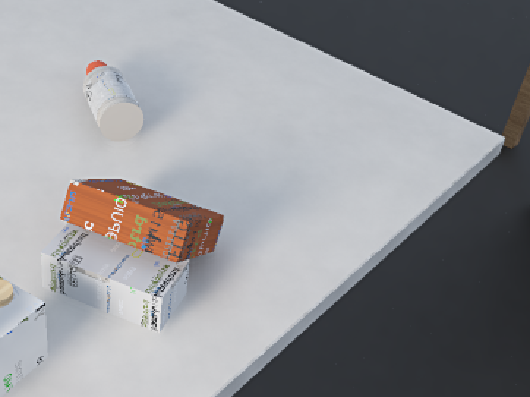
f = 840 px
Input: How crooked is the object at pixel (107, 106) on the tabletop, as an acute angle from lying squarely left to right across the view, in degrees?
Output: around 68 degrees
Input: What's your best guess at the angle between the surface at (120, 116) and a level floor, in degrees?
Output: around 90 degrees
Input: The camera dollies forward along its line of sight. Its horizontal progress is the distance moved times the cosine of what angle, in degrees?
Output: around 37 degrees
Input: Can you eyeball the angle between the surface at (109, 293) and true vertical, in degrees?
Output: around 0 degrees
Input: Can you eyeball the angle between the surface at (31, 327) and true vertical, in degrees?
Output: around 0 degrees
